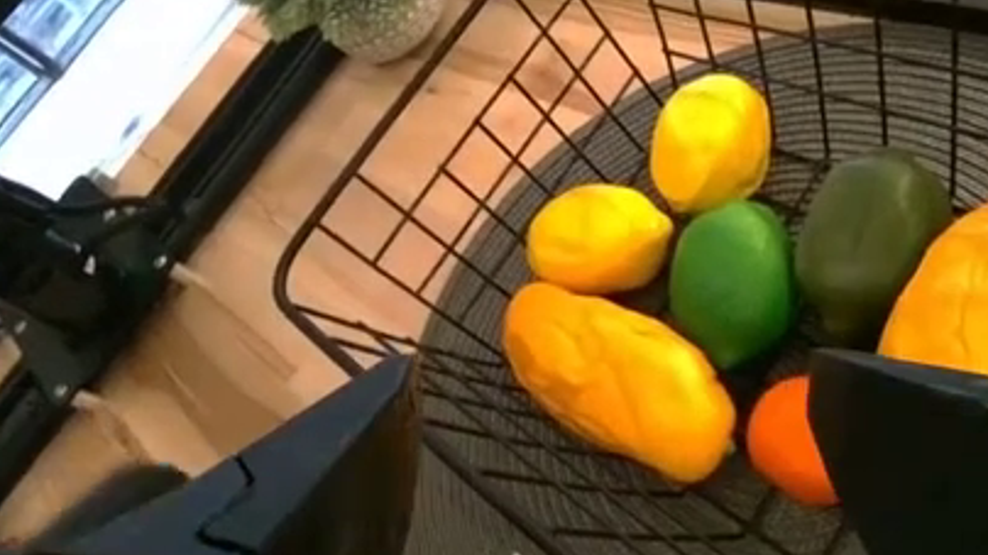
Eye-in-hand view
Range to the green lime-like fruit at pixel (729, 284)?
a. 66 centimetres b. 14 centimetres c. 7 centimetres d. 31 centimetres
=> d
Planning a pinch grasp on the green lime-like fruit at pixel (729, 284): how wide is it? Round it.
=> 5 centimetres
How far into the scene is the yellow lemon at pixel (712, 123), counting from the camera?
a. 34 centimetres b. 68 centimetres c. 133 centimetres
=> a
